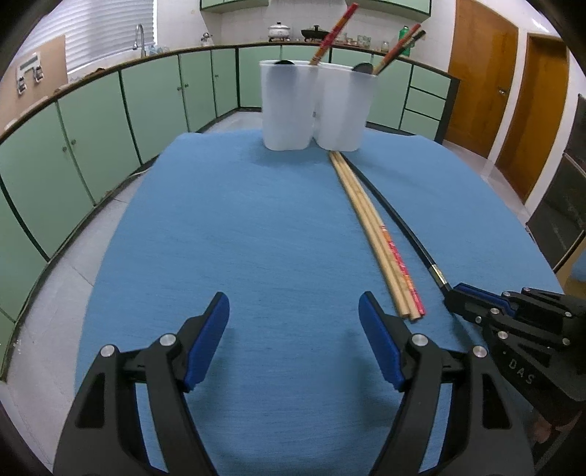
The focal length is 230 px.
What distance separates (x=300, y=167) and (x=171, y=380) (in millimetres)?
251

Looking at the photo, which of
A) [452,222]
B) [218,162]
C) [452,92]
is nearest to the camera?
[452,222]

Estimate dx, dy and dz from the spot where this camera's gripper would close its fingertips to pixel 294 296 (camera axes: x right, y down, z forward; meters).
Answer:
(0.000, 0.003, 0.017)

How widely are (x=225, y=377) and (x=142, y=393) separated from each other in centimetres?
5.9

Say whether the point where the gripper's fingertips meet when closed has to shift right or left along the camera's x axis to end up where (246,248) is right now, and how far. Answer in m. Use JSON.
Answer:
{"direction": "left", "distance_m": 0.037}

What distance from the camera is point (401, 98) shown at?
154.4 centimetres

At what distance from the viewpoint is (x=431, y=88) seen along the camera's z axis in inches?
53.47

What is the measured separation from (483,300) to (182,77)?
185.1 centimetres

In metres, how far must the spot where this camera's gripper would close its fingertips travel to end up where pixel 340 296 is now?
0.04

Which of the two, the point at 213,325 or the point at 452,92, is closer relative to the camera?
the point at 213,325

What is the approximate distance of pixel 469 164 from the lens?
5.349ft

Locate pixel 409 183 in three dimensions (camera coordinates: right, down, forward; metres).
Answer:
(0.146, -0.072, 0.253)

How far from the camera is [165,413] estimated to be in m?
0.04

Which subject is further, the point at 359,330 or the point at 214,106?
the point at 214,106

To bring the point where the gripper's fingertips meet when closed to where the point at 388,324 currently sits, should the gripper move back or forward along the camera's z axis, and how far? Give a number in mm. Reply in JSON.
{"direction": "back", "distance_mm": 49}

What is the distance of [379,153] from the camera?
0.31 metres

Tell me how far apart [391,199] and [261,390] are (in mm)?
217

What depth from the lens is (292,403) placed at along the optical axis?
0.10m

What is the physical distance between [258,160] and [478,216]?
300 mm

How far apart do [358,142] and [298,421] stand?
32.8 cm

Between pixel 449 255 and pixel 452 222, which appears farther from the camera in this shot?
pixel 452 222

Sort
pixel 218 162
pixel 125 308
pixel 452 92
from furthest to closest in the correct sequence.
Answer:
pixel 452 92
pixel 218 162
pixel 125 308

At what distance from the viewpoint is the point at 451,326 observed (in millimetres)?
129

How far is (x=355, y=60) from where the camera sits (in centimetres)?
143.2

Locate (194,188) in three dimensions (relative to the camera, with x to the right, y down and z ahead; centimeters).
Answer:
(-11.1, -5.8, 22.9)

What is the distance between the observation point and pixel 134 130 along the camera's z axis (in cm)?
100.1

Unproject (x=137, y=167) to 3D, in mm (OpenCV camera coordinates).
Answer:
(-1010, -473, 1143)
